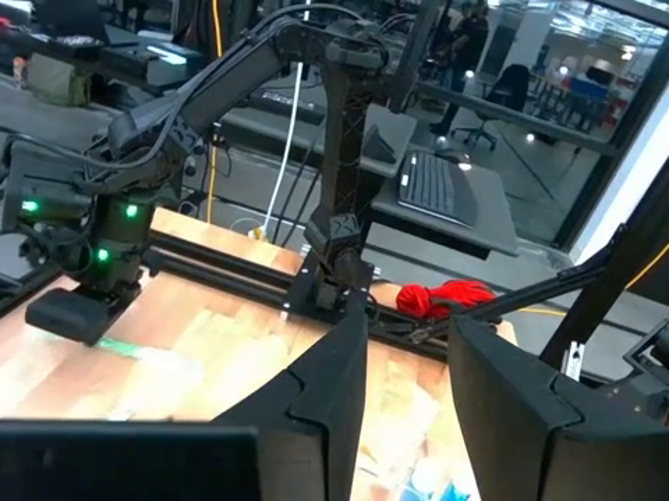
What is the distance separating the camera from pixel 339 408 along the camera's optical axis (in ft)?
0.215

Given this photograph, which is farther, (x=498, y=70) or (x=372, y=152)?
(x=498, y=70)

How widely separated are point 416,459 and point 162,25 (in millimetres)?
3523

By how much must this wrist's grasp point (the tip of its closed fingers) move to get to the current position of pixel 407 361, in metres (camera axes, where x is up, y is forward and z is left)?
(-0.150, 0.576, -0.096)

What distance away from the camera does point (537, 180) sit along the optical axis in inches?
138.45

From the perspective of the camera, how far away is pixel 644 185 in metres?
3.086

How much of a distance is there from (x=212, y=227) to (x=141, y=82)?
129.1 cm

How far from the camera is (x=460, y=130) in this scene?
11.664 ft

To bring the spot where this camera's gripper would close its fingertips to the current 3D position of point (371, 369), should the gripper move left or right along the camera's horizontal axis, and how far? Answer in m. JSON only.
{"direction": "right", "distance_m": 0.037}

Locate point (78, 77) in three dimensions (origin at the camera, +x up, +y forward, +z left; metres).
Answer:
(1.251, 3.364, 1.838)

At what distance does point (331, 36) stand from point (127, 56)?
5.679ft

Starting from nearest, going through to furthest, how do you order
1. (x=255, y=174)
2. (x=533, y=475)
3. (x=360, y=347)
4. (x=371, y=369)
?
(x=533, y=475), (x=360, y=347), (x=371, y=369), (x=255, y=174)

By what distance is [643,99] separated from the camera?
3.070 m

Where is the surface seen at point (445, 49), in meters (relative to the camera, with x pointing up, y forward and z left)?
(1.527, 3.374, -0.843)

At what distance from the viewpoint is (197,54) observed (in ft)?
7.725

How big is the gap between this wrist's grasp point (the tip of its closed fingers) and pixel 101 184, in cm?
41.9

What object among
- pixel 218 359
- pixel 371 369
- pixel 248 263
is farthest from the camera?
pixel 248 263

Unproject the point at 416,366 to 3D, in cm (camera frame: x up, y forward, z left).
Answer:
(-17.8, 67.9, -12.5)

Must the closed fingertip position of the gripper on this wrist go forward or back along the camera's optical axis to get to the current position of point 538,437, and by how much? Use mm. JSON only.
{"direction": "back", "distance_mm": 49}

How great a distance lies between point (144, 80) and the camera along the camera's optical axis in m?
1.862

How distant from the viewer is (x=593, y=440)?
49 mm

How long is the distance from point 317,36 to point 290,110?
0.633 m

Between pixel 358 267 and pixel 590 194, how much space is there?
3.388 metres

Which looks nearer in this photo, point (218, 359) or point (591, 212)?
point (218, 359)

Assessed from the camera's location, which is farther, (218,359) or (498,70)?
(498,70)

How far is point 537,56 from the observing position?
327.1 centimetres

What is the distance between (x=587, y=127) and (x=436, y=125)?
45.28 inches
